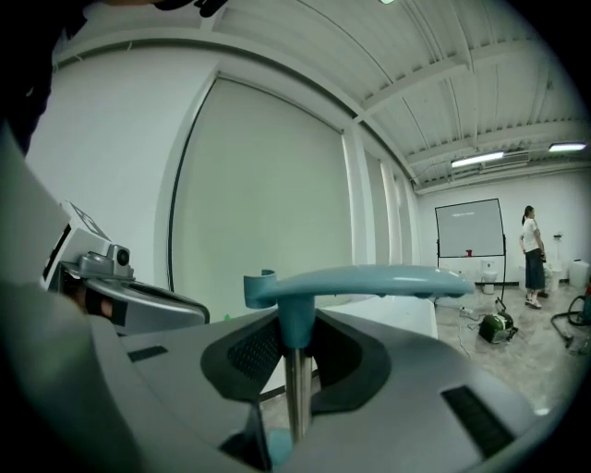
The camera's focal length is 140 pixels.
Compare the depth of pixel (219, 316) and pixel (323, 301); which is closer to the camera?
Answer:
pixel (219, 316)
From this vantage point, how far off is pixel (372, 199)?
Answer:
around 184.4 cm
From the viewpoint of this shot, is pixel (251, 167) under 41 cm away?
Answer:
nope
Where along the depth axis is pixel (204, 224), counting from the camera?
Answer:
around 74.7 cm
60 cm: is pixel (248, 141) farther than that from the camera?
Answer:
yep
